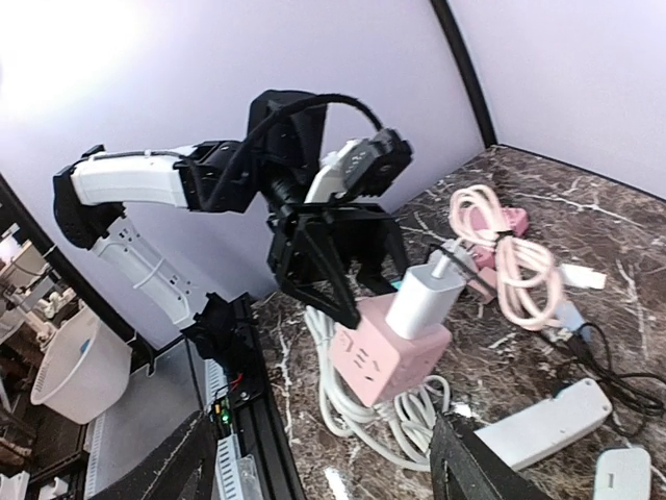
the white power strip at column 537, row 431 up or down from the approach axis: Down
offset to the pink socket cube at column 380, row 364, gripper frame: 3.7 centimetres to the right, 7.9 centimetres down, 11.1 centimetres forward
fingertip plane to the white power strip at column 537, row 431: 10.8 centimetres
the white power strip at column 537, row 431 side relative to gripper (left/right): Right
